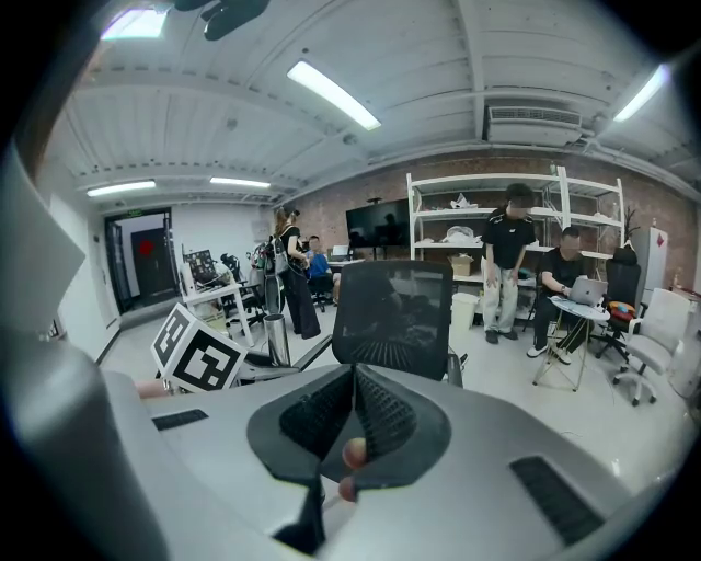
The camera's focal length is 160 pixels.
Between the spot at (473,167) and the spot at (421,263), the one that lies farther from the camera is the spot at (473,167).
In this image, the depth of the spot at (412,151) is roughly 2.51 m.
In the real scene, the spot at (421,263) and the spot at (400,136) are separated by 3.12 m, point to point.
